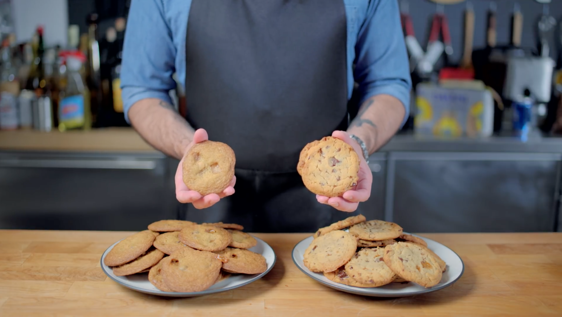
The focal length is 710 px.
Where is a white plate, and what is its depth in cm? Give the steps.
Pixel: (219, 287)
Edge pixels: (111, 279), (275, 263)
Size in the image = √((275 - 111)² + (279 - 263)²) = 165 px
Actual size ≈ 24.6 cm
Depth = focal length × actual size / size in the image = 710 × 24.6 / 165 = 105.9 cm
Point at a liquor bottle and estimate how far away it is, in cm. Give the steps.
Pixel: (94, 66)
Edge pixels: (92, 13), (95, 122)
Size in the image = √((95 - 92)² + (122 - 13)²) = 109 px
Actual size ≈ 31.4 cm
Depth = focal length × actual size / size in the image = 710 × 31.4 / 109 = 204.5 cm
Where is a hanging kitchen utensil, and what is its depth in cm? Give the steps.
Pixel: (545, 30)
Edge pixels: (544, 56), (547, 4)
Size in the image = √((547 - 544)² + (56 - 4)²) = 52 px
Actual size ≈ 16.7 cm
Depth = focal length × actual size / size in the image = 710 × 16.7 / 52 = 228.0 cm
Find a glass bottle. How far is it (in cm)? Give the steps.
Pixel: (74, 96)
Edge pixels: (74, 51), (74, 129)
Size in the image = 129 - 51 = 78 px
Actual size ≈ 21.5 cm
Depth = focal length × actual size / size in the image = 710 × 21.5 / 78 = 195.7 cm
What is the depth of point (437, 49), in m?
2.28
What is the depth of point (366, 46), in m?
1.42
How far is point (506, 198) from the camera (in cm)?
200.8
